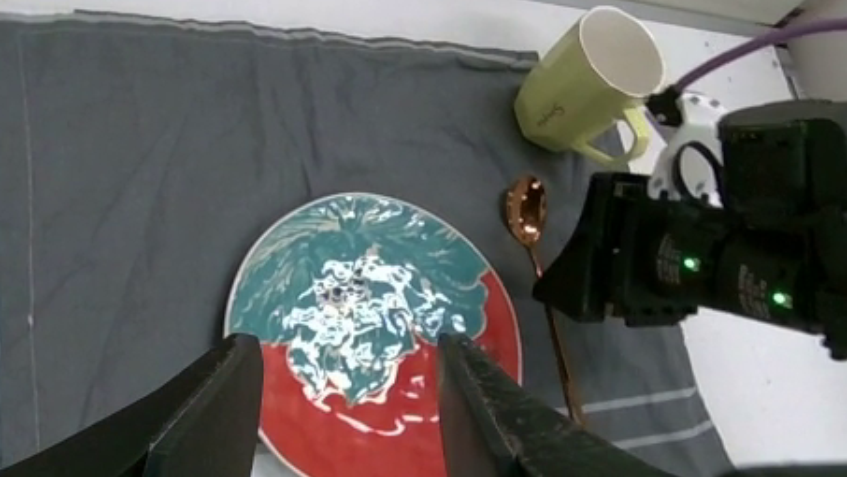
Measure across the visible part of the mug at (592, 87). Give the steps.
Physical size: about 11.4 cm
Edge pixels: (573, 149), (617, 10)
Apparent size = sqrt((617 - 573)^2 + (149 - 10)^2) = 146 px
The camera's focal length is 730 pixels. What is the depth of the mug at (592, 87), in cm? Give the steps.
Depth = focal length * physical size / apparent size = 730 * 11.4 / 146 = 57.0 cm
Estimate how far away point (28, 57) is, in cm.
49.1
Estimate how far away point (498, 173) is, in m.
0.608
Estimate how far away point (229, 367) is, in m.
0.120
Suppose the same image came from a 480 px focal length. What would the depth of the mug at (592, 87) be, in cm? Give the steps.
Depth = focal length * physical size / apparent size = 480 * 11.4 / 146 = 37.5 cm
